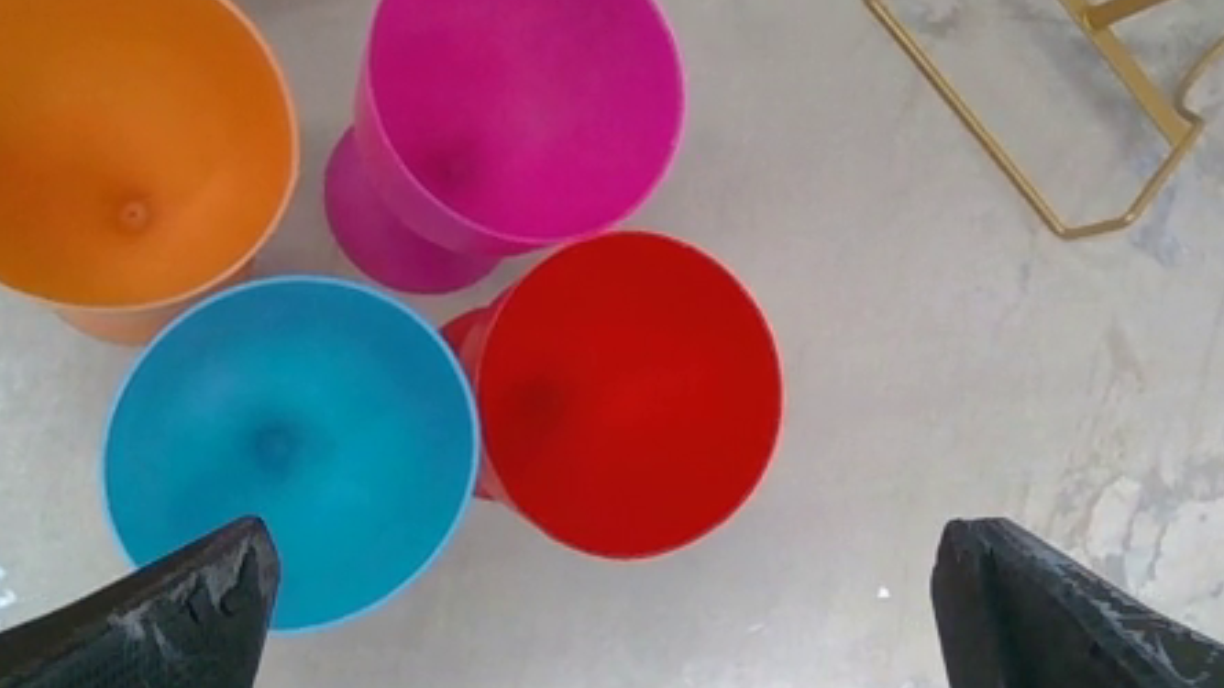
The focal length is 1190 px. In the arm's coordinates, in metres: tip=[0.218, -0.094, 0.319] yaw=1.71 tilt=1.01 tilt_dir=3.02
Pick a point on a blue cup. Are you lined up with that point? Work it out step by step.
Blue cup: at (298, 419)
Spot straight below the gripper: (419, 515)
Error right in the image: about -0.024 m
Error up in the image: about 0.028 m
Image right, in the arm's axes = (cos(yaw), sin(yaw)) = (cos(1.71), sin(1.71)) = (-0.139, 0.990)
Image up, in the arm's axes = (-sin(yaw), cos(yaw)) = (-0.990, -0.139)
Move = error right * image right + error up * image up = -0.024 * (-0.139, 0.990) + 0.028 * (-0.990, -0.139) = (-0.024, -0.028) m
New position = tip + move = (0.218, -0.094) + (-0.024, -0.028) = (0.194, -0.122) m
Distance to move = sqrt((-0.024)^2 + (-0.028)^2) = 0.037 m
Lined up (within 0.02 m)? 0.037 >= 0.02, so no
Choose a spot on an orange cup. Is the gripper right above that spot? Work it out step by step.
Orange cup: at (94, 158)
Spot straight below the gripper: (419, 515)
Error right in the image: about -0.086 m
Error up in the image: about 0.102 m
Image right, in the arm's axes = (cos(yaw), sin(yaw)) = (cos(1.71), sin(1.71)) = (-0.139, 0.990)
Image up, in the arm's axes = (-sin(yaw), cos(yaw)) = (-0.990, -0.139)
Move = error right * image right + error up * image up = -0.086 * (-0.139, 0.990) + 0.102 * (-0.990, -0.139) = (-0.089, -0.099) m
New position = tip + move = (0.218, -0.094) + (-0.089, -0.099) = (0.129, -0.193) m
Distance to move = sqrt((-0.089)^2 + (-0.099)^2) = 0.133 m
Lined up (within 0.02 m)? 0.133 >= 0.02, so no
